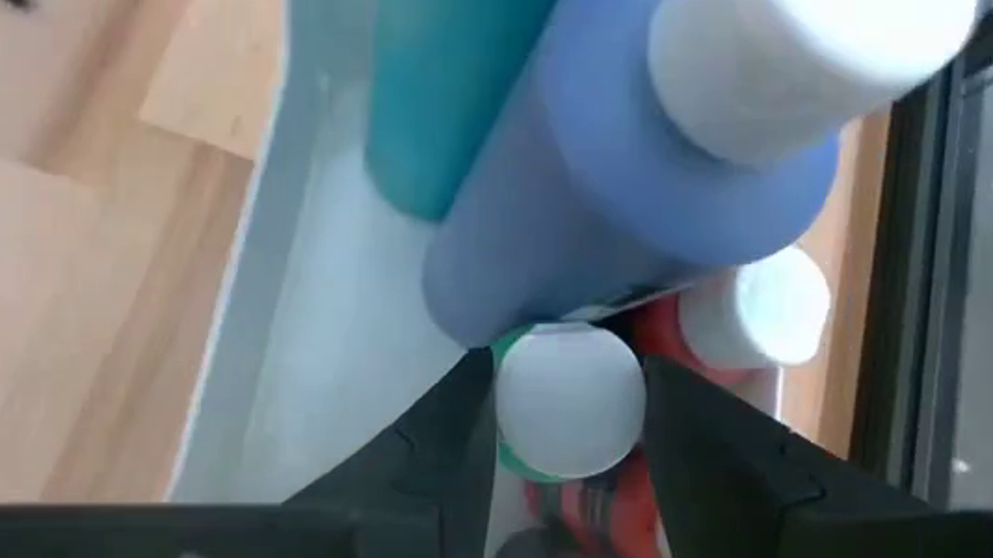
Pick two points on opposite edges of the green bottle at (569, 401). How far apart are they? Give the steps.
Real size ≈ 2.6 cm
Opposite edges: (564, 323), (575, 479)
Size in the image = √((575 - 564)² + (479 - 323)²) = 156 px
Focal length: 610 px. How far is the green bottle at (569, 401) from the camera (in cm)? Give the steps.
Depth = focal length · real size / size in the image = 610 · 2.6 / 156 = 10.2 cm
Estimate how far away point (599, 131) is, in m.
0.076
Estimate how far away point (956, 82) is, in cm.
28.5
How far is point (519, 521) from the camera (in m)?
0.204
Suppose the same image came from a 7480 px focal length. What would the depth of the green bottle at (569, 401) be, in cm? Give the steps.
Depth = focal length · real size / size in the image = 7480 · 2.6 / 156 = 124.7 cm
